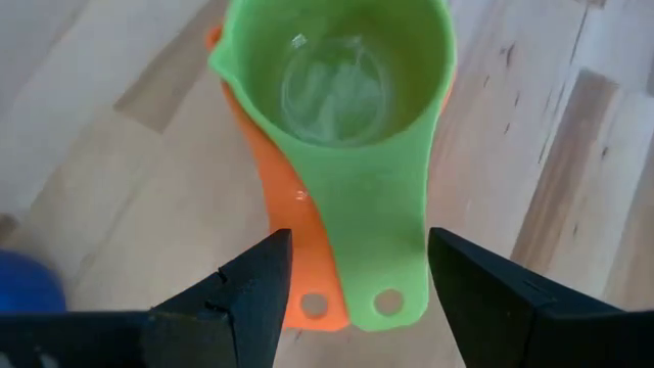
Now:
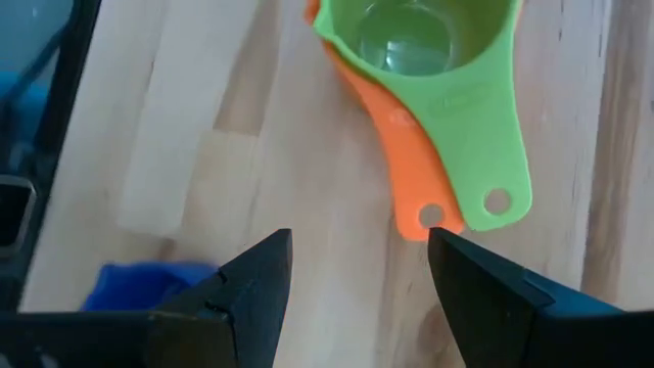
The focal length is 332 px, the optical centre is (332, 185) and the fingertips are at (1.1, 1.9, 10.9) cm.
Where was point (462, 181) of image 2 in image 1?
[351, 275]
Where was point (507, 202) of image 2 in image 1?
[400, 305]
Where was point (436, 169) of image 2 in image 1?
[325, 256]
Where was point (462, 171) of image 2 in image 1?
[351, 263]
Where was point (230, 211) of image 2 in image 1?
[95, 209]
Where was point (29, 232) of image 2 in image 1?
out of view
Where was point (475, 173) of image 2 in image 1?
[367, 268]
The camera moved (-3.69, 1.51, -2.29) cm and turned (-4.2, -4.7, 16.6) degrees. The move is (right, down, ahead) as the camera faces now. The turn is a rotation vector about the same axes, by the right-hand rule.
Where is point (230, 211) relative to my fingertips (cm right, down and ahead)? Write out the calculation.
Same point in image 1: (95, 209)
Lens distortion: small
With the camera's turn undone = (95, 209) rotated by (4.2, 4.7, -16.6) degrees = (148, 243)
Shift in x = 148 - 230 = -82 px
Pixels from centre = 148 - 332 = -184 px
Depth = (focal length * move right - pixels from centre * move ahead) / shift = (332 * (-3.69) - (-184) * (-2.29)) / (-82) = (-1225.08 - 421.36) / (-82) = -1646.44 / (-82) = 20.1 cm
Right of the camera = (x - centre x) * depth / focal length = (230 - 332) * 20.1 / 332 = -6.2 cm
Down from the camera = (y - centre y) * depth / focal length = (211 - 185) * 20.1 / 332 = 1.6 cm
From the fingertips = (right, down, depth) - fingertips = (-6.2, 1.6, 20.1) - (1.1, 1.9, 10.9) = (-7.3, -0.3, 9.2) cm
Between the fingers? no
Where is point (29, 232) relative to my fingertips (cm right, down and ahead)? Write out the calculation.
Same point in image 1: out of view, so can't triangulate
Depth by eye: about 20.5 cm
Right of the camera: about -19.0 cm
Down from the camera: about 2.9 cm
From the fingertips = (right, down, depth) - fingertips = (-19.0, 2.9, 20.5) - (1.1, 1.9, 10.9) = (-20.1, 1.0, 9.6) cm
Between the fingers? no
